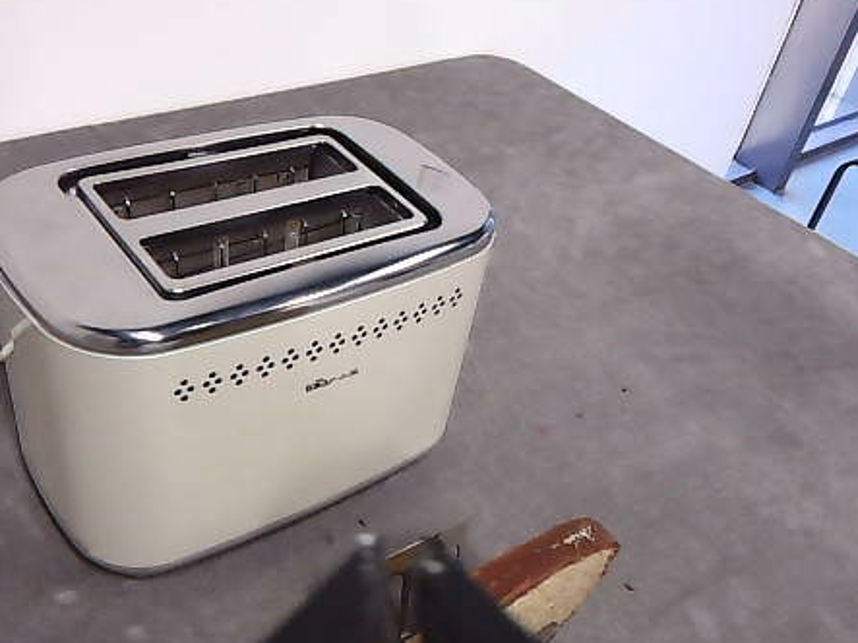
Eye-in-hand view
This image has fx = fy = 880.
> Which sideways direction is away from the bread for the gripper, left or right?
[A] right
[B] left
B
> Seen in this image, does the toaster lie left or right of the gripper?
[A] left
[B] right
A
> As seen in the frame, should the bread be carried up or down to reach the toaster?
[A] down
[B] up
B
